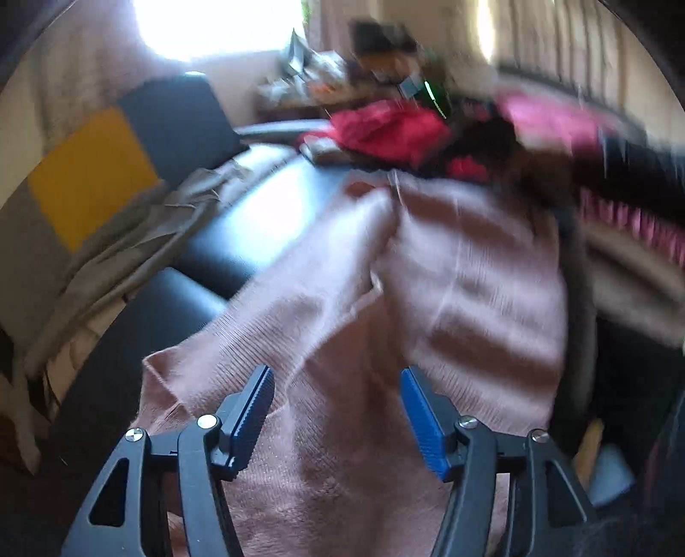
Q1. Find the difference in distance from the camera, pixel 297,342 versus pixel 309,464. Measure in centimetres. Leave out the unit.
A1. 6.1

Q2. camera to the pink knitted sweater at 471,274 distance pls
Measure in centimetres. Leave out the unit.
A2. 19.1

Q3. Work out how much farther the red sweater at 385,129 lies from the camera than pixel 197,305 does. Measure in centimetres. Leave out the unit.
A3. 13.4

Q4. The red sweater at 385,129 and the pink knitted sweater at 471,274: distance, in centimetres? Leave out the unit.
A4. 34.8

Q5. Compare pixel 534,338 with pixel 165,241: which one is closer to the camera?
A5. pixel 534,338

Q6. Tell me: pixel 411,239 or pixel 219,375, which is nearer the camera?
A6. pixel 219,375

